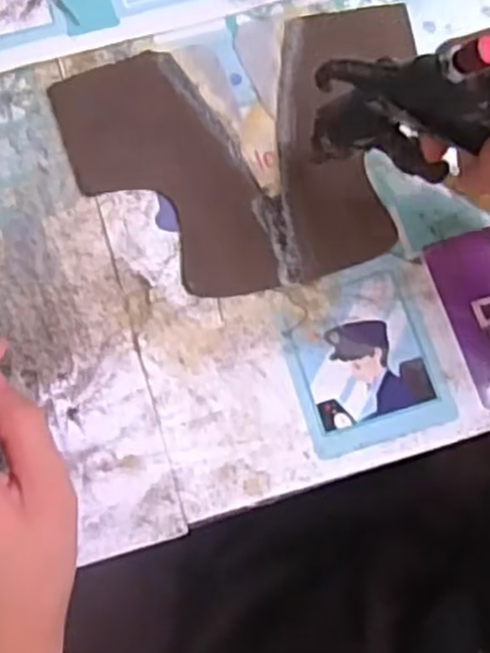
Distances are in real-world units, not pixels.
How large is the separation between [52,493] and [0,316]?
0.318ft

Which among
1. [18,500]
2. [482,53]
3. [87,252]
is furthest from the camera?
[87,252]

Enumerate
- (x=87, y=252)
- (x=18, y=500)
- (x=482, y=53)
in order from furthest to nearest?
(x=87, y=252) > (x=18, y=500) > (x=482, y=53)

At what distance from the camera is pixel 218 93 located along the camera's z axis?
0.411 metres

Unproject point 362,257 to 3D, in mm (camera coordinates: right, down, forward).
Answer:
(61, -38, 413)

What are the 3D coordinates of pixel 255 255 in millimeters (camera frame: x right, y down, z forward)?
(5, -38, 404)

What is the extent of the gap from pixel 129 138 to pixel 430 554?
33.4 cm

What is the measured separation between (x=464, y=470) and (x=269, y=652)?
0.662 ft

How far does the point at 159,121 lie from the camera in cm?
40.5

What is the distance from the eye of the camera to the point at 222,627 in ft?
1.825

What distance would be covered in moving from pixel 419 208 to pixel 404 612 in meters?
0.237

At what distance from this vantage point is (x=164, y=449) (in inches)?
15.42

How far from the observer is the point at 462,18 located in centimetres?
43.7

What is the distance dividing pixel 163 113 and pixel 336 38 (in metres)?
0.108

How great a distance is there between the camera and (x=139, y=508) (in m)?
0.388

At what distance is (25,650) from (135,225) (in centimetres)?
19.7

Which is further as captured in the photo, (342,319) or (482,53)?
(342,319)

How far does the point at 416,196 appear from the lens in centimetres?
42.0

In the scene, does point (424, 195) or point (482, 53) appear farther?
point (424, 195)

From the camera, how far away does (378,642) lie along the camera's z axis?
18.93 inches

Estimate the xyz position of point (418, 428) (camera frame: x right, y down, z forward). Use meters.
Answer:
(0.083, 0.047, 0.406)

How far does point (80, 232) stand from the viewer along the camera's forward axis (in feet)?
1.306
